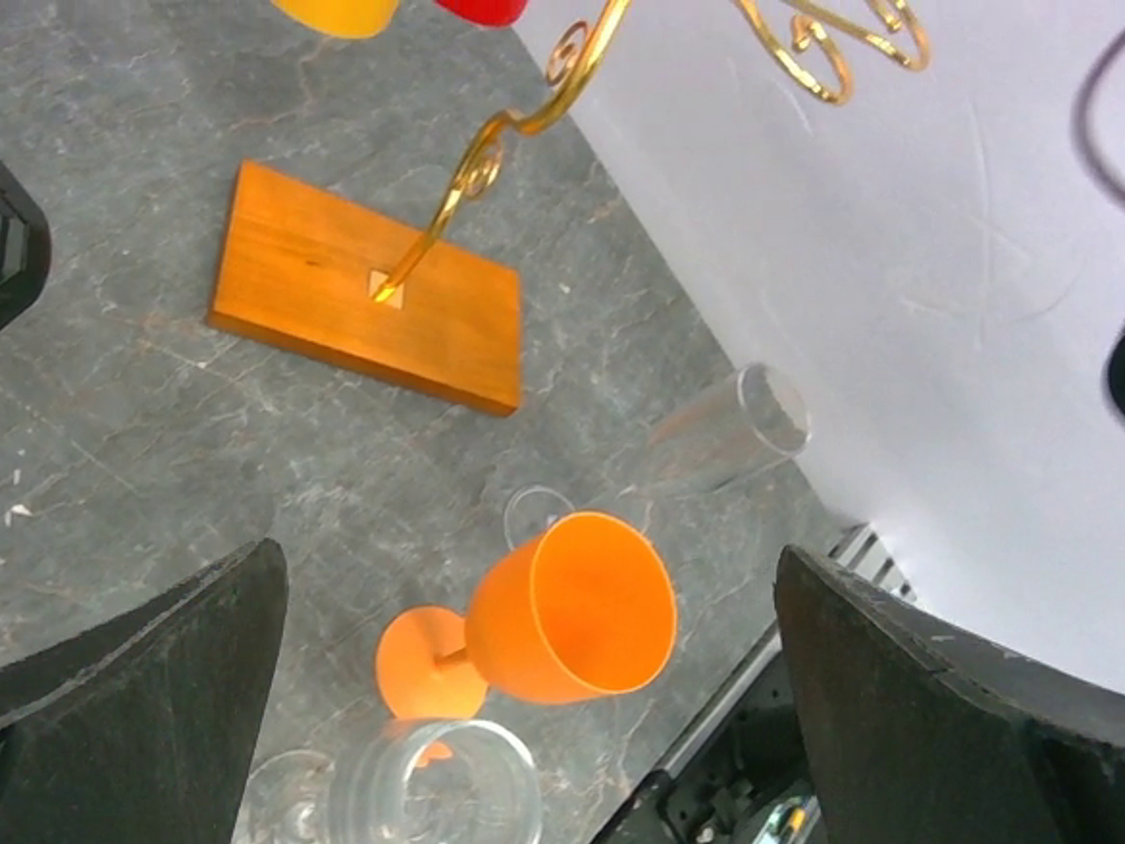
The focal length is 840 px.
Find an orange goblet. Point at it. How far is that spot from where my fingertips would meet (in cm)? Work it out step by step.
Where the fingertips would meet: at (534, 569), depth: about 14.9 cm
Orange goblet: at (575, 577), depth: about 42.0 cm
Forward = object depth - fingertip depth = 42.0 - 14.9 = 27.1 cm
Right of the fingertips: about 1.7 cm
Down from the fingertips: about 3.8 cm
Distance = sqrt(forward^2 + right^2 + down^2) = sqrt(27.1^2 + 1.7^2 + 3.8^2) = 27.4 cm
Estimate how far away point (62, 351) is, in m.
0.44
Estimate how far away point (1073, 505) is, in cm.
69.8
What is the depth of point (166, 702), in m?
0.10
